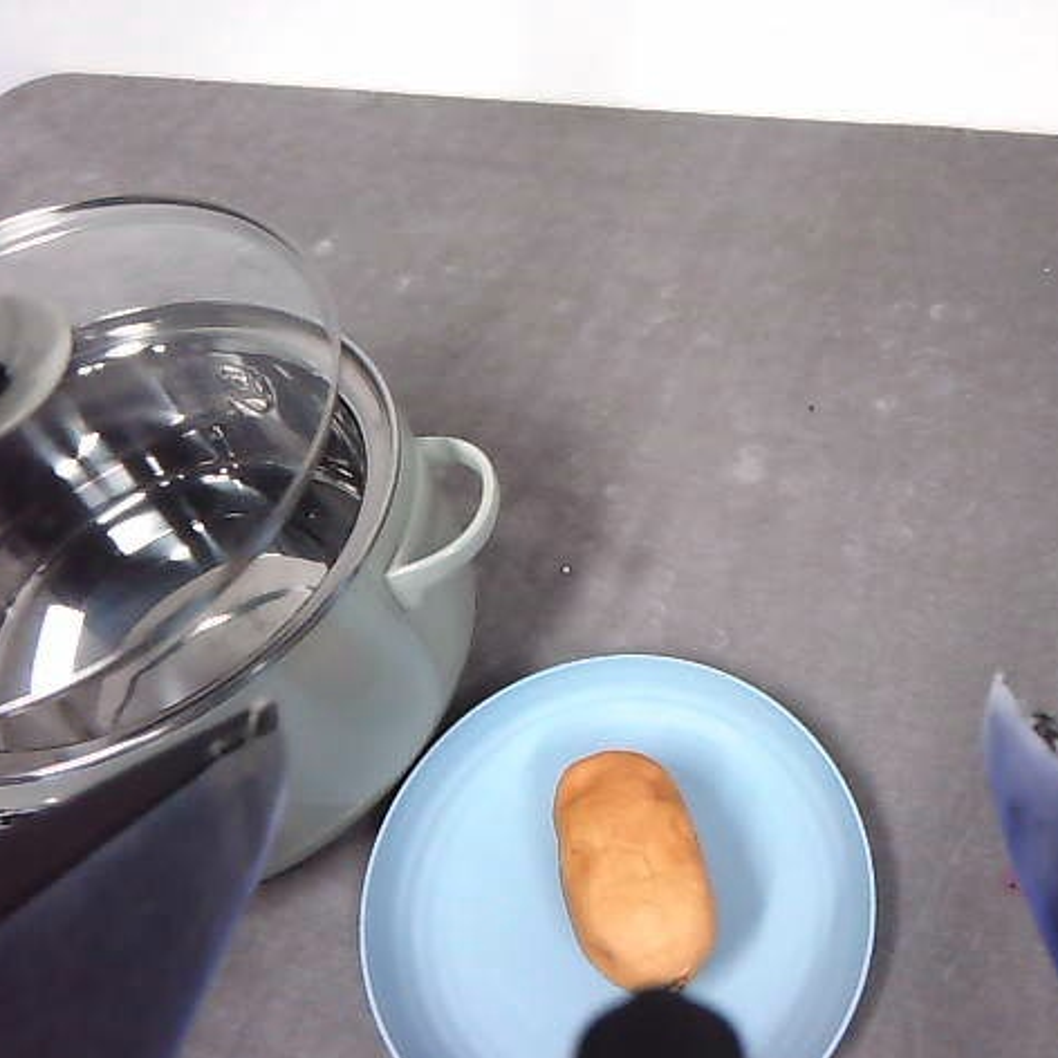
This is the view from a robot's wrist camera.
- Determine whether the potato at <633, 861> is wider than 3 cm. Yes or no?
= yes
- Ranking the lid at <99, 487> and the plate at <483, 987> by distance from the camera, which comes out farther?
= lid
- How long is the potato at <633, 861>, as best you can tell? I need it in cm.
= 8.7
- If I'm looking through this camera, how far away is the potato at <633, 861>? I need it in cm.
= 36.7
